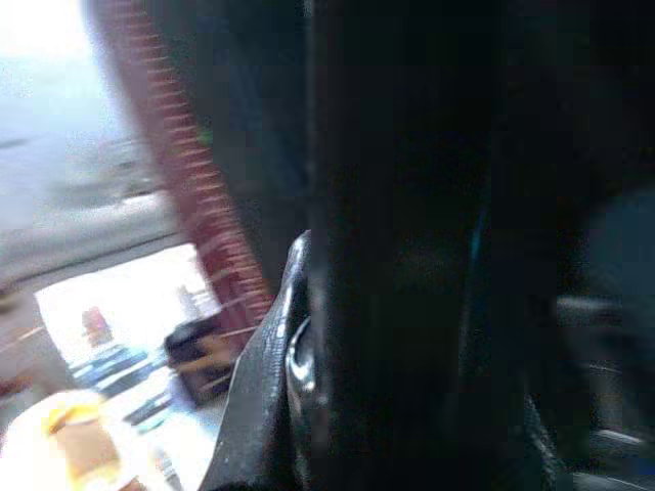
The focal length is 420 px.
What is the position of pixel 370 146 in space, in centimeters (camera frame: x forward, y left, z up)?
(5.5, -0.5, 1.3)

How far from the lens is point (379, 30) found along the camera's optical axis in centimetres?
5.0

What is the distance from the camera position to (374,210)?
57mm

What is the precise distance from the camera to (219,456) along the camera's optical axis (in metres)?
0.055

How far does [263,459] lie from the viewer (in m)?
0.054

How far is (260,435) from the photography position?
0.056 meters

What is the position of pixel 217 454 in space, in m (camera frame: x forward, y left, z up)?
(0.056, 0.015, -0.028)

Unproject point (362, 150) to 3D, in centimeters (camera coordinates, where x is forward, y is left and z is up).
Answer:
(5.5, -0.4, 1.2)

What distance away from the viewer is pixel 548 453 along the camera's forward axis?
0.199ft

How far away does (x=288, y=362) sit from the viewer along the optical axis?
6.1cm

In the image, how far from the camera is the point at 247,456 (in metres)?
0.054

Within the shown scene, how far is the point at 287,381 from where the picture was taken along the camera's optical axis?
6.0cm
